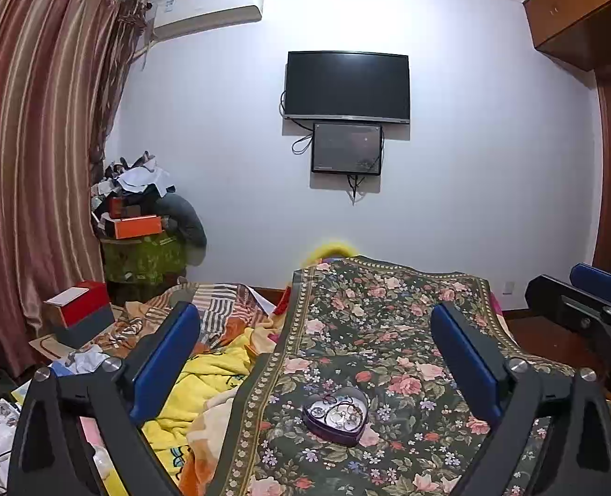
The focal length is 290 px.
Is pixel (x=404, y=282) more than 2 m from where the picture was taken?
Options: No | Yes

No

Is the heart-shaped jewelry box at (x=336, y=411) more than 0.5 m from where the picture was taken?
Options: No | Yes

No

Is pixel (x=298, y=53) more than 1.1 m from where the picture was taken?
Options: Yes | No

Yes

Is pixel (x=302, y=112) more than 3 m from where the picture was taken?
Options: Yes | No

No

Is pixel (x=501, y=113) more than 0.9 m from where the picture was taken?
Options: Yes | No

Yes

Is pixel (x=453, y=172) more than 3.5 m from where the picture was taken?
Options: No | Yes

No

